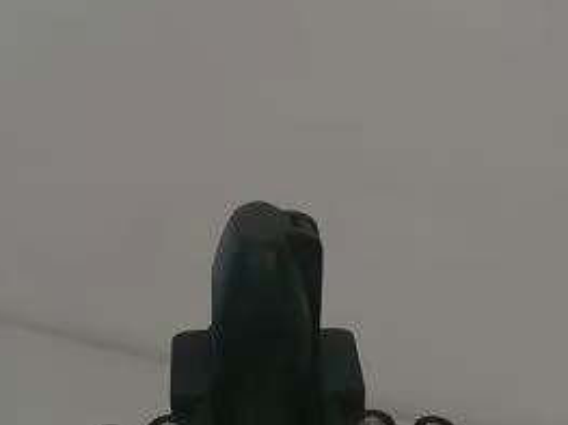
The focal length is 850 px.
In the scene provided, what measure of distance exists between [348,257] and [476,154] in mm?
110

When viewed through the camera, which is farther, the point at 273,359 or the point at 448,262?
the point at 448,262

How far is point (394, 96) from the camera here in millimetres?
522

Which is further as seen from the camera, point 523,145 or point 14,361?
point 14,361

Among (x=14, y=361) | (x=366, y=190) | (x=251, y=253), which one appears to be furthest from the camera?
(x=14, y=361)

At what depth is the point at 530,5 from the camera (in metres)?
0.480

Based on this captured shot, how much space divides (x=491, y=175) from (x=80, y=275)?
314 mm

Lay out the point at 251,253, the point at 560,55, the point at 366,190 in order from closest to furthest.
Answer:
the point at 251,253, the point at 560,55, the point at 366,190

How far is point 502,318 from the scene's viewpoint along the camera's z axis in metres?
0.555

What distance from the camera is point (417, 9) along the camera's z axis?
1.636 feet

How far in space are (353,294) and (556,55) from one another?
0.664 feet

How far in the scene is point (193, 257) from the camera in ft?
1.996

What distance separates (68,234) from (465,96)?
310mm

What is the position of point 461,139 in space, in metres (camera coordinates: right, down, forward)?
(0.106, -0.045, 0.520)

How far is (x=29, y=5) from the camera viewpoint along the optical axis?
22.64 inches

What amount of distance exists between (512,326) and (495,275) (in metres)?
0.037

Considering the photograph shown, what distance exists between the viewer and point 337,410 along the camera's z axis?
155 mm

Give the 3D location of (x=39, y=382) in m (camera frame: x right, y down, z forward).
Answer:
(-0.174, 0.122, 0.598)

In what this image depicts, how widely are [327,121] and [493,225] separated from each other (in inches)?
4.75

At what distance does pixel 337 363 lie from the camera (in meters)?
0.160

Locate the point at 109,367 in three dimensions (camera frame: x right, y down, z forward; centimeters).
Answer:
(-12.9, 11.4, 62.0)

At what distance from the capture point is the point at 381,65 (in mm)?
517

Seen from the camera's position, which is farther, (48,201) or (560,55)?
(48,201)
